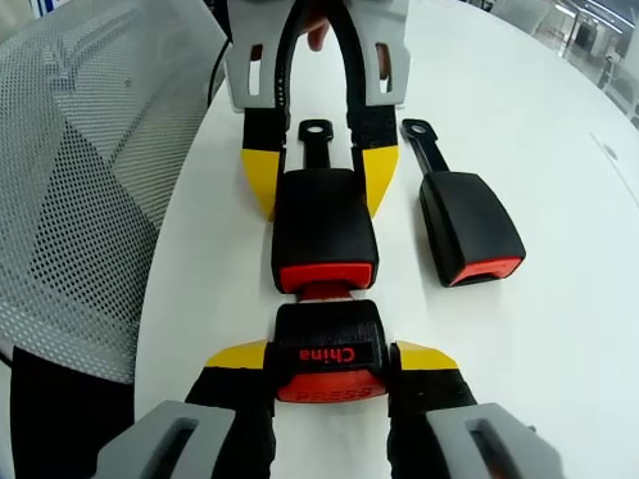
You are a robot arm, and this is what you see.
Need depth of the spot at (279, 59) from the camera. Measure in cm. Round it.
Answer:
11 centimetres.
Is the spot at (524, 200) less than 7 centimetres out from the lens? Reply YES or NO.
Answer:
NO.
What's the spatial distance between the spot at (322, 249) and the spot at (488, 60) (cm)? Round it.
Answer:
47 centimetres.
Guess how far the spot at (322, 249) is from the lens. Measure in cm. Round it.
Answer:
13 centimetres.
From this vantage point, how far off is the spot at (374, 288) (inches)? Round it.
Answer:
6 inches.
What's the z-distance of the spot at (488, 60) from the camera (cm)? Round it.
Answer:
32 centimetres.
